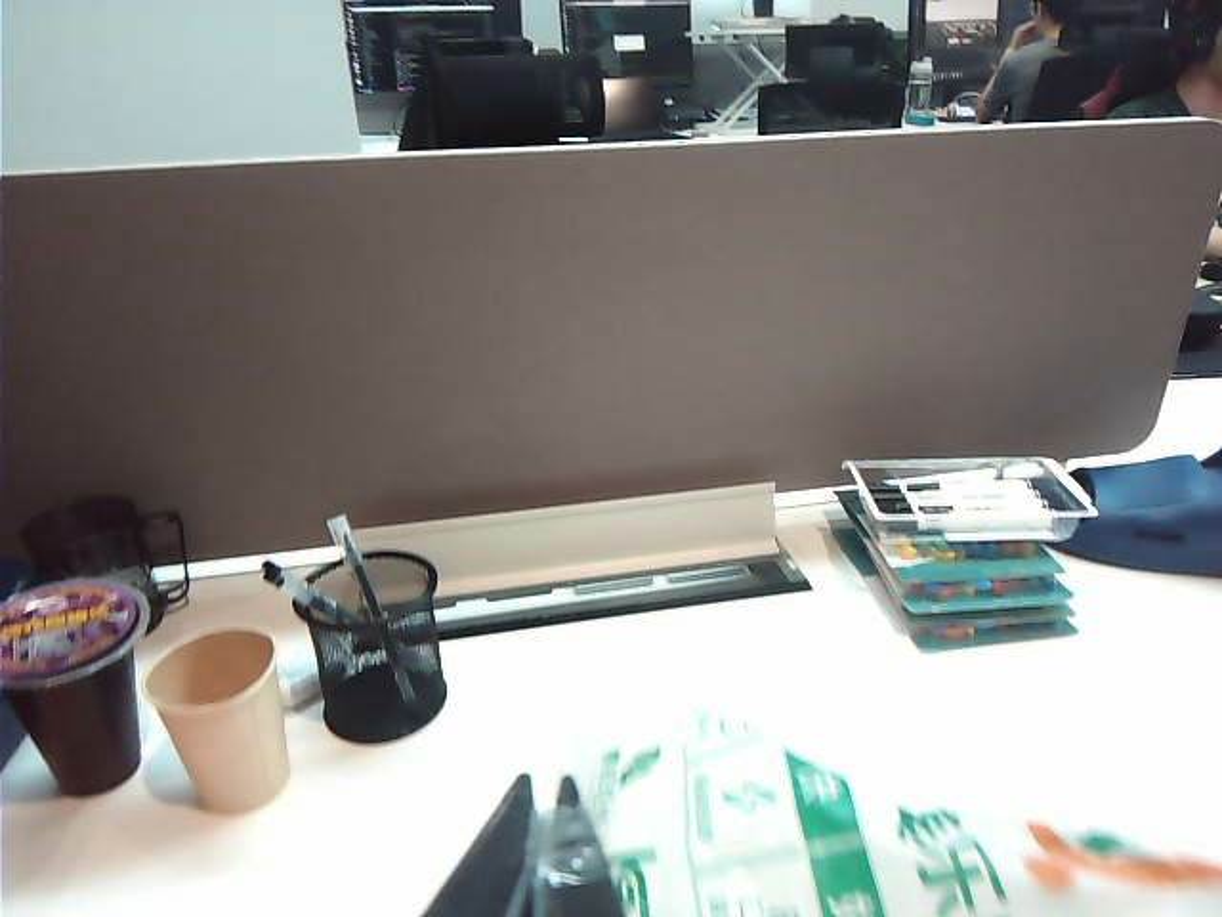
| the dark cup at <96, 535> camera range | 635 millimeters |
| the paper cup at <231, 740> size along longest axis | 106 millimeters |
| the pen cup at <379, 663> range from camera | 567 millimeters |
| dist the pen cup at <379, 663> to the dark cup at <96, 535> | 247 millimeters |
| the paper cup at <231, 740> z-depth | 495 millimeters |
